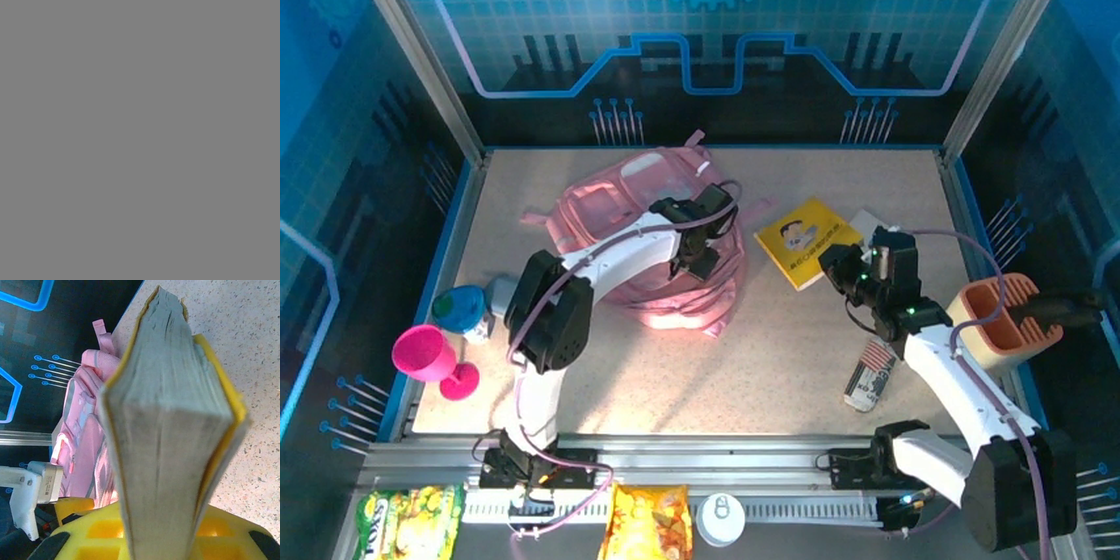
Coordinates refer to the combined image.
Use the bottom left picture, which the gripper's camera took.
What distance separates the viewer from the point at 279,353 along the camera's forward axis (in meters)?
0.22

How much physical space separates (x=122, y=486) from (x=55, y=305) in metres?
0.54

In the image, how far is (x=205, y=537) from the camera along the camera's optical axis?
59mm

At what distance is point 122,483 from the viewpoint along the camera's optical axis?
0.05m

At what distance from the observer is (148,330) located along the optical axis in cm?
6.6

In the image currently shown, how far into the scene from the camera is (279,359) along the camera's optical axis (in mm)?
216

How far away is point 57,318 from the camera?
1.699 ft

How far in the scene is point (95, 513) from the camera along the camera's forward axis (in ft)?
0.25

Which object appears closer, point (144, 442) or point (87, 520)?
point (144, 442)

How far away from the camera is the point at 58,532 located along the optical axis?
0.213ft

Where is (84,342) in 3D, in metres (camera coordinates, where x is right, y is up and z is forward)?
(-0.140, 0.195, 0.586)

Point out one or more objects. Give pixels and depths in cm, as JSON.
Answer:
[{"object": "book", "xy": [165, 426], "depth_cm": 4.7}]

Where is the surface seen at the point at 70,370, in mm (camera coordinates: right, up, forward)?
(-196, 141, 658)

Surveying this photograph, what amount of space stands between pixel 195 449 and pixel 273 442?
0.672 feet

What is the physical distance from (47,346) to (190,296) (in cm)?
38.8

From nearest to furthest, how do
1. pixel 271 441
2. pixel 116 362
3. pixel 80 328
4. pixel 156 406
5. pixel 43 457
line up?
pixel 156 406
pixel 271 441
pixel 116 362
pixel 80 328
pixel 43 457

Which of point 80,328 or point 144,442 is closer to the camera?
point 144,442

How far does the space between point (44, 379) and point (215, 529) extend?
688mm
